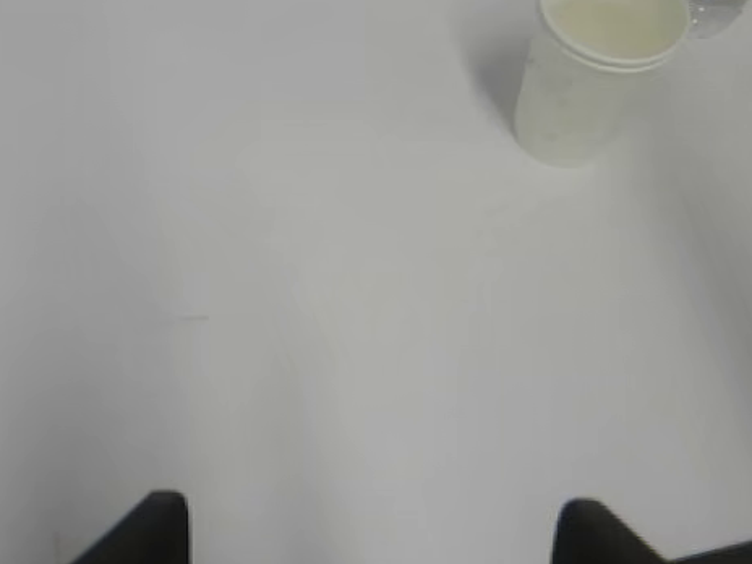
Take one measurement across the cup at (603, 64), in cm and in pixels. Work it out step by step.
True span: about 5.7 cm
Edge pixels: (530, 49), (650, 74)
Apparent span = sqrt((650 - 530)^2 + (74 - 49)^2) = 123 px
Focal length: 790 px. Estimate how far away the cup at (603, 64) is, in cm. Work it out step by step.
Depth = focal length * true span / apparent span = 790 * 5.7 / 123 = 36.6 cm
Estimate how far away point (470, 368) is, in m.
0.371
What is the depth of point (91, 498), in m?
0.330
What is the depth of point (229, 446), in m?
0.344
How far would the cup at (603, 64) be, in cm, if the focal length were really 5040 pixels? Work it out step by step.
Depth = focal length * true span / apparent span = 5040 * 5.7 / 123 = 233.6 cm
